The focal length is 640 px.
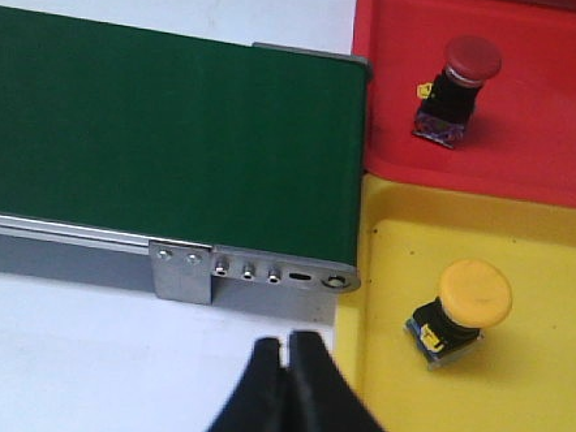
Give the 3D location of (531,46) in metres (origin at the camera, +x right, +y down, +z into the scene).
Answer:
(0.203, -0.142, 0.539)

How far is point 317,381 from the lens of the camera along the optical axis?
3.72 inches

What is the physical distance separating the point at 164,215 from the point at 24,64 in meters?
0.137

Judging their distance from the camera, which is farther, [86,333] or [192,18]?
[192,18]

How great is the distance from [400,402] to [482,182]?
0.152 meters

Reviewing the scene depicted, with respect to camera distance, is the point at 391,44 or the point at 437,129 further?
the point at 391,44

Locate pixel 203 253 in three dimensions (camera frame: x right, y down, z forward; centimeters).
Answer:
(-4.4, 2.0, 33.8)

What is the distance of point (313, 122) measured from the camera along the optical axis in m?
0.386

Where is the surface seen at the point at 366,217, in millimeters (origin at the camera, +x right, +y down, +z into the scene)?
(51, 1, 416)

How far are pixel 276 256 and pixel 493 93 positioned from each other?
267 mm

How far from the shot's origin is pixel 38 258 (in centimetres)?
39.9

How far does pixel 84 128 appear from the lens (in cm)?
36.7

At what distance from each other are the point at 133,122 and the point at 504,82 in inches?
11.94

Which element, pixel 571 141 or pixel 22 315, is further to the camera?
pixel 571 141

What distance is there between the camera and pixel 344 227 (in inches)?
13.78

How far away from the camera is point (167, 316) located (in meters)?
0.388

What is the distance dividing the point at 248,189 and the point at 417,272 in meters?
0.133

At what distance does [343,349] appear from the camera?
35.9 cm

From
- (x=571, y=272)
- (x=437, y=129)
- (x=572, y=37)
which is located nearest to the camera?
(x=571, y=272)

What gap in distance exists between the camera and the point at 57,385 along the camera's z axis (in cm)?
35.9

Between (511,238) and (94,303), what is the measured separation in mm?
274

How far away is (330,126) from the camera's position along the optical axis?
38.6cm

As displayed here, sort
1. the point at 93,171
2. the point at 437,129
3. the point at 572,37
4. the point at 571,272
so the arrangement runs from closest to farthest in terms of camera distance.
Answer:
the point at 93,171 → the point at 571,272 → the point at 437,129 → the point at 572,37
